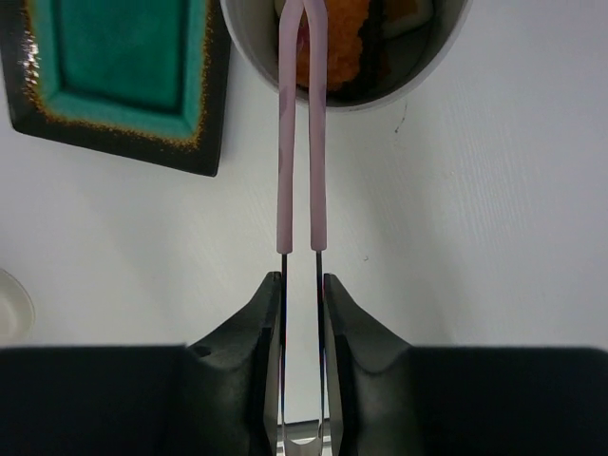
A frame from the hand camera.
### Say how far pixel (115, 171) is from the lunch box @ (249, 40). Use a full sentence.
Measured in 3D, the distance from pixel (115, 171) to the lunch box @ (249, 40) is 25.4 centimeters.

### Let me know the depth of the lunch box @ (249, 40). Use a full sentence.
From the viewpoint of this photo, the lunch box @ (249, 40) is 17.9 centimeters away.

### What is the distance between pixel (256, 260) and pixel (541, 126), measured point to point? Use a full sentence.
The real-world distance between pixel (256, 260) and pixel (541, 126) is approximately 27.6 centimeters.

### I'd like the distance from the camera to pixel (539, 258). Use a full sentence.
The camera is separated from pixel (539, 258) by 32.8 centimeters.

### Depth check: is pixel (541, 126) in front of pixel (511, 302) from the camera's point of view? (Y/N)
Y

